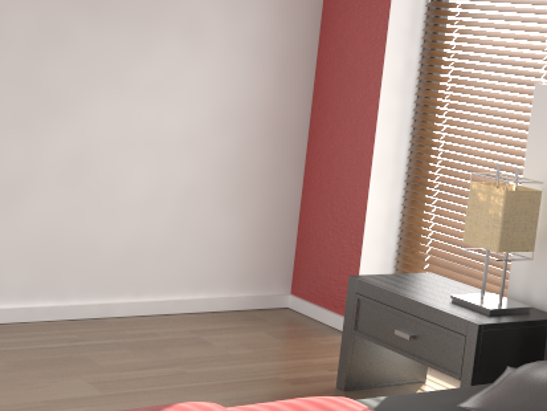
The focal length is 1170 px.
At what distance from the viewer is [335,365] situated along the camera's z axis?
466 centimetres

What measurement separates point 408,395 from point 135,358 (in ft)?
4.95

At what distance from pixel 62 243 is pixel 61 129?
1.54 ft

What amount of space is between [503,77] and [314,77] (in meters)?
1.07

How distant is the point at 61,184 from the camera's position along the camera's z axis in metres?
4.85

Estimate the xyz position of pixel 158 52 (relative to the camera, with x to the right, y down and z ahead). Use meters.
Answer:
(-0.48, -0.64, 4.97)

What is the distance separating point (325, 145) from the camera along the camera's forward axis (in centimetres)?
535

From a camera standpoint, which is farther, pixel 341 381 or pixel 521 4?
pixel 521 4

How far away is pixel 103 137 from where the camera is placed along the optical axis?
4.92m

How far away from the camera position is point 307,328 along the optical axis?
17.1 feet

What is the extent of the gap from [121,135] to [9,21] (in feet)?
2.16

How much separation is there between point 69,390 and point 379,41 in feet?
6.57

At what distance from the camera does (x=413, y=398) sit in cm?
326

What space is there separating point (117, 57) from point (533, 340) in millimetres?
2093

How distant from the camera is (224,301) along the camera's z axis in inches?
211

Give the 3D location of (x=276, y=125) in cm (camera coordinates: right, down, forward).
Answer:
(1, -37, 536)

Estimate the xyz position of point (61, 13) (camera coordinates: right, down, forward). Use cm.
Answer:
(-83, -76, 472)

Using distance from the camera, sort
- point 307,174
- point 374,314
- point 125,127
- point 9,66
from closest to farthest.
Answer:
point 374,314
point 9,66
point 125,127
point 307,174

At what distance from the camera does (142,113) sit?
4986 mm

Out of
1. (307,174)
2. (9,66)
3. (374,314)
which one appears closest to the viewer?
(374,314)

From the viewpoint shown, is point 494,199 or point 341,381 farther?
point 341,381

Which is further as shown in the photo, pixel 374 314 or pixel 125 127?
pixel 125 127

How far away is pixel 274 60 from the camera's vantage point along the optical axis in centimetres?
530
